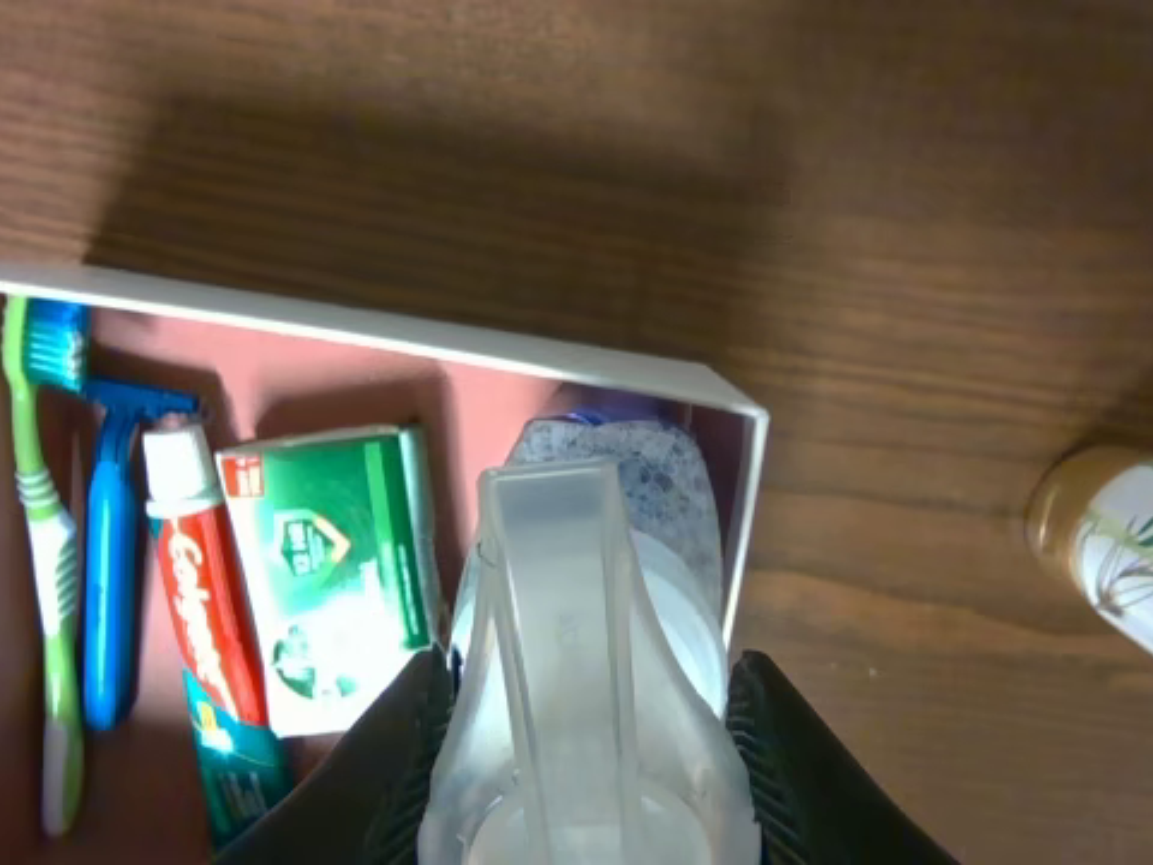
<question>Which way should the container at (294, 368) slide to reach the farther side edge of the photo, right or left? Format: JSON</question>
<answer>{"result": "right"}</answer>
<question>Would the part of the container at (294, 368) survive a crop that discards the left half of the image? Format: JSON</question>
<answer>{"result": "no"}</answer>
